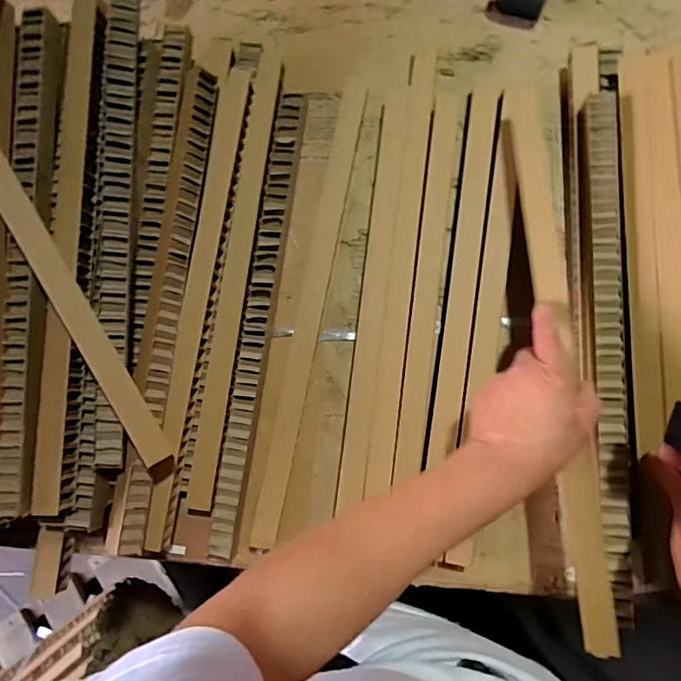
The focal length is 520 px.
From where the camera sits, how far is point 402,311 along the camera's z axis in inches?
20.55

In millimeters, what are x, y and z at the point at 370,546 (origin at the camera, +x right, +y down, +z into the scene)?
(19, 127, 318)

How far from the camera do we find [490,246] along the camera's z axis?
524 mm

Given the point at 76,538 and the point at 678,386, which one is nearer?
the point at 678,386

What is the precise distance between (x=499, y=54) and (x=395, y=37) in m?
0.118

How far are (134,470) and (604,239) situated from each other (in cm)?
48.7

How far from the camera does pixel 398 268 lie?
52.8 centimetres

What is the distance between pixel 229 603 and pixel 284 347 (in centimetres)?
27.5

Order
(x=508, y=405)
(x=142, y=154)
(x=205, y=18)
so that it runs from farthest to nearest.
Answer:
(x=205, y=18), (x=142, y=154), (x=508, y=405)

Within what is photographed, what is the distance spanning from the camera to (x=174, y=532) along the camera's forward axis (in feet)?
1.741

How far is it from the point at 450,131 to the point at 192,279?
1.011ft

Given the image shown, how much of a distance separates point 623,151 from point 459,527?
0.395 m

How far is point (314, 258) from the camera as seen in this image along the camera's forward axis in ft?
1.792

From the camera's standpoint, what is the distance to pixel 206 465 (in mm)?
518

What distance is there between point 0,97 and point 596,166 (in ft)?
1.932

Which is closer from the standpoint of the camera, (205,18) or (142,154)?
(142,154)

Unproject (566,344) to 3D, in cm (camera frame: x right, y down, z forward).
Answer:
(18.7, 0.3, 42.7)

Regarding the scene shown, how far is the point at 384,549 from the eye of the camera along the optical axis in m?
0.323

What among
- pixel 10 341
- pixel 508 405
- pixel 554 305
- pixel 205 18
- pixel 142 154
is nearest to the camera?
pixel 508 405

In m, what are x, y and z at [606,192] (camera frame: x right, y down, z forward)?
(0.250, -0.140, 0.486)

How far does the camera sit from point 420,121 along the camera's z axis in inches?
21.42

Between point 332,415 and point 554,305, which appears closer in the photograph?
point 554,305

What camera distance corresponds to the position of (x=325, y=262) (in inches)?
21.55
